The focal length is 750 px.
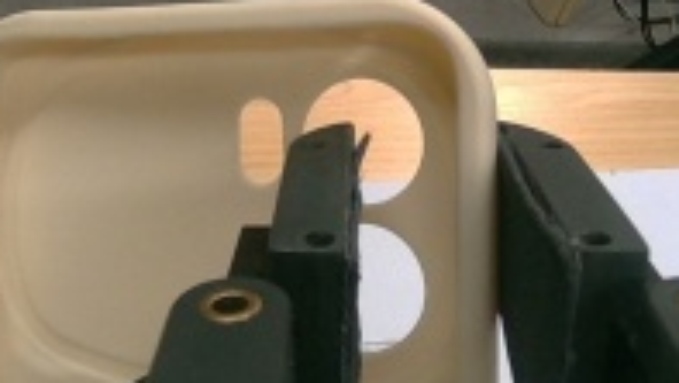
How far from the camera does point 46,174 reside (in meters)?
0.120

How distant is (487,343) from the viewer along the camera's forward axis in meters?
0.095

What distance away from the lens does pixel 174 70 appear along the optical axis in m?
0.123

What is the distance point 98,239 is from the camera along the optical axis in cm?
11.9

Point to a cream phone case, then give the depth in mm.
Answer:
(136, 181), 116 mm

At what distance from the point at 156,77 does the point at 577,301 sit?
7.7 cm

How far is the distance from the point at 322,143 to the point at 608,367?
48 mm

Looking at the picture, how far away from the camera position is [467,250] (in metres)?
0.096

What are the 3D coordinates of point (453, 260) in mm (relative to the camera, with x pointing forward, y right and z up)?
(99, 15, -9)

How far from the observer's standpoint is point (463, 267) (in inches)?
3.77

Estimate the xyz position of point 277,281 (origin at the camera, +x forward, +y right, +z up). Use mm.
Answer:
(78, -6, -9)

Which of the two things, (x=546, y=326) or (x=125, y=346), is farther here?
(x=125, y=346)

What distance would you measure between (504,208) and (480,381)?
0.022 meters

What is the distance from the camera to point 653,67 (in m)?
1.386

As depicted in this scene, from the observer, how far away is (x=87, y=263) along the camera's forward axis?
120 millimetres

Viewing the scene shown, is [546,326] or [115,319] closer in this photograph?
[546,326]
